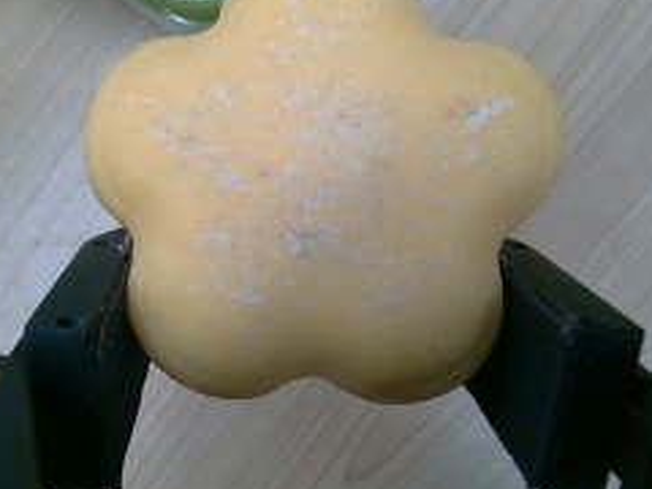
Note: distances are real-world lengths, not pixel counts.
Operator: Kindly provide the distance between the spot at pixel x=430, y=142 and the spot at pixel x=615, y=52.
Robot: Straight line: 12.2 cm.
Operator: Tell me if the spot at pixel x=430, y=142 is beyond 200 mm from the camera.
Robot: no
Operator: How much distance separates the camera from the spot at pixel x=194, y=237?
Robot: The camera is 7.1 cm from the spot at pixel x=194, y=237.
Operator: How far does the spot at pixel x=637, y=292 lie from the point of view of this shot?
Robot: 17.7 cm, roughly.
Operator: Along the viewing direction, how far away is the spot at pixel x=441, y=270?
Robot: The depth is 7.5 cm.
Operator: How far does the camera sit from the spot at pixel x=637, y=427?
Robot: Depth: 7.4 cm.
